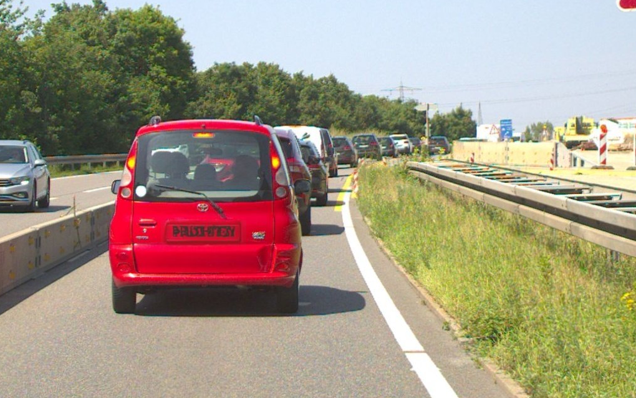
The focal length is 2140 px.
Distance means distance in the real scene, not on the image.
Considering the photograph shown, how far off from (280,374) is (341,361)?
1142 mm

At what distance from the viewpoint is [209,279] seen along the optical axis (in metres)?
17.7

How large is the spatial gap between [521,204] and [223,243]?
627 centimetres

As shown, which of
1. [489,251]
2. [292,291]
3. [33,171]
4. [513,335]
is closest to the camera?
[513,335]

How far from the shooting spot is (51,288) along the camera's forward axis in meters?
21.0

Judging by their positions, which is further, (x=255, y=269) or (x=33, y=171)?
(x=33, y=171)

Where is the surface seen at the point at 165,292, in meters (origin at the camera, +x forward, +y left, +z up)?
(18.31, 1.31, -0.80)

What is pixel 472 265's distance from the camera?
19364mm

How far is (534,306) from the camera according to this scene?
16.2 m

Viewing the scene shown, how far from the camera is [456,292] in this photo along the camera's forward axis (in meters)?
18.5

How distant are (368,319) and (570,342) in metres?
4.47

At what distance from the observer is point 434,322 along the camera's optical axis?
17.7 m

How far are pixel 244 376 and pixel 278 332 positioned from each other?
3.21 m

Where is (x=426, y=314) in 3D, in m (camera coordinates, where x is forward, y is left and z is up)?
(18.42, -0.93, -0.98)

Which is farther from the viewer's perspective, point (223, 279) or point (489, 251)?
point (489, 251)

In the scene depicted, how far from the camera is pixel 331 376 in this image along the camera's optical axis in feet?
44.7

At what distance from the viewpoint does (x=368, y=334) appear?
16.5 meters

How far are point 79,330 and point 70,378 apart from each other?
3.41m

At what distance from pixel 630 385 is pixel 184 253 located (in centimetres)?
801

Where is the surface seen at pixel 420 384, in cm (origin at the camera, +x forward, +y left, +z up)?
(1326, -63, -114)

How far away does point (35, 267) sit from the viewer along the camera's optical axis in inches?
837

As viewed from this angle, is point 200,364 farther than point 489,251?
No

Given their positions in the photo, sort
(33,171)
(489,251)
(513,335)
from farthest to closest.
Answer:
(33,171) > (489,251) > (513,335)
